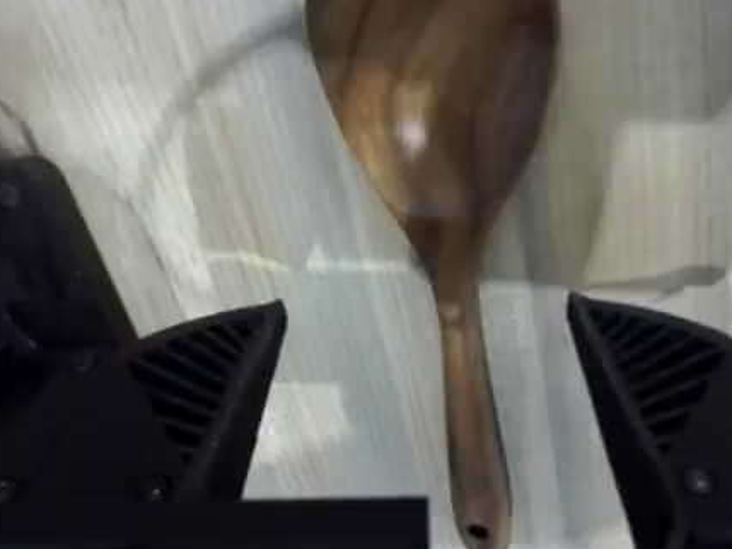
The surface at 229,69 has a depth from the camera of 19.7 centimetres.
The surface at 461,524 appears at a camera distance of 25.0 centimetres.
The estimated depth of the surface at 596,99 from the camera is 17.9 centimetres.
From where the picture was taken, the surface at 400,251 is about 21.5 centimetres away.
